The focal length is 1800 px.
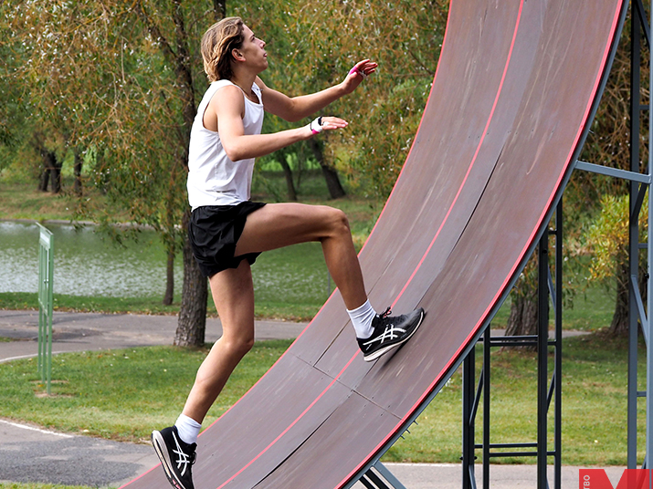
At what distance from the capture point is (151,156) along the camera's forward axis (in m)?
26.2

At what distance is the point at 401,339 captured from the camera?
9.05 metres

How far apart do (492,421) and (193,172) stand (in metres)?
14.2

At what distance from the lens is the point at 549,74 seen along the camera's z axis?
953 cm

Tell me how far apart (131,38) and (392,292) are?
1605 centimetres

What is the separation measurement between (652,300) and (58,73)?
15.2 metres

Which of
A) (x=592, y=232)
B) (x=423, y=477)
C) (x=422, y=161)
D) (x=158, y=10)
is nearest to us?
(x=422, y=161)

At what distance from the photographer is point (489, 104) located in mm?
11017

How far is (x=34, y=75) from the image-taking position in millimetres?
23603

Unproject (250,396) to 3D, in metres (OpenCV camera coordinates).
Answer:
(-0.51, 1.02, 12.09)

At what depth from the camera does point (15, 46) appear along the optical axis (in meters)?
27.2

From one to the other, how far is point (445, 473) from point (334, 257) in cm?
952

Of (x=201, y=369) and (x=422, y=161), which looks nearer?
(x=201, y=369)

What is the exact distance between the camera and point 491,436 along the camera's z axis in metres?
20.7

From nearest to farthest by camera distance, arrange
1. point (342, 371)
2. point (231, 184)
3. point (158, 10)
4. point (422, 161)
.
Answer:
point (231, 184)
point (342, 371)
point (422, 161)
point (158, 10)

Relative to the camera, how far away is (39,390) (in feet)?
82.1

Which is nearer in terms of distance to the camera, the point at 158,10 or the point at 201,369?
the point at 201,369

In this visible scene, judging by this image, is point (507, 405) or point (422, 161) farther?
point (507, 405)

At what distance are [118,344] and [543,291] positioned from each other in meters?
23.9

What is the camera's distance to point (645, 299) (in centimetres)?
3112

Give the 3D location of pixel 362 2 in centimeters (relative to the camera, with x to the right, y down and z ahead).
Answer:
(47, -319, 2377)

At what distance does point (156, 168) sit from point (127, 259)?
146 ft

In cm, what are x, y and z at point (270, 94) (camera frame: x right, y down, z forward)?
(-30, -80, 965)
